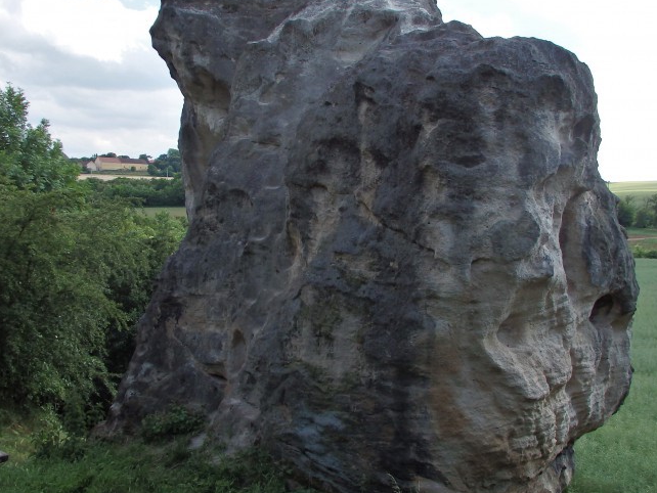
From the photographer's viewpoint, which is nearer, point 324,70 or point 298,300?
point 298,300

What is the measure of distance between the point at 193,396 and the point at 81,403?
2.22 meters

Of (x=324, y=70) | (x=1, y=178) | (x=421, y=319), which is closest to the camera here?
(x=421, y=319)

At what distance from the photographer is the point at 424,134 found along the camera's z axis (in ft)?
19.0

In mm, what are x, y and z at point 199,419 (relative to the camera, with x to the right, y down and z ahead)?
(-1299, 1746, 7706)

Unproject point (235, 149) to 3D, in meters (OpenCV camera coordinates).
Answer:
(-1.01, -1.06, 8.44)

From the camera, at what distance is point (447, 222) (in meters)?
5.54

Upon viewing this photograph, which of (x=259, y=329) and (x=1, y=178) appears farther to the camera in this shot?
(x=1, y=178)

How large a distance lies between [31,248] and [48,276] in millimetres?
438

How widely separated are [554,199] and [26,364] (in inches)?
272

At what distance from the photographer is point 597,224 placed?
6.92m

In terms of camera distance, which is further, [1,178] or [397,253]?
[1,178]

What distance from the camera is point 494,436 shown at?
5.57 meters

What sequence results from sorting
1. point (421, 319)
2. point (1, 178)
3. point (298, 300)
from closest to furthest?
point (421, 319) → point (298, 300) → point (1, 178)

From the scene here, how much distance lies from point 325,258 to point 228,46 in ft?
13.3

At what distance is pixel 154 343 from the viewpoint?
28.2 feet

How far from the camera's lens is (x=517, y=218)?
5503mm

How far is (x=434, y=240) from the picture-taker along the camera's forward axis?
219 inches

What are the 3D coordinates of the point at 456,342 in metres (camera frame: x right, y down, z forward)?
(0.93, 0.69, 5.47)

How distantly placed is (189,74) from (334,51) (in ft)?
7.47

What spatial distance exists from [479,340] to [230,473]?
8.30 feet

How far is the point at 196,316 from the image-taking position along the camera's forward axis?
833 cm

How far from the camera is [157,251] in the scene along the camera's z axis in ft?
48.7
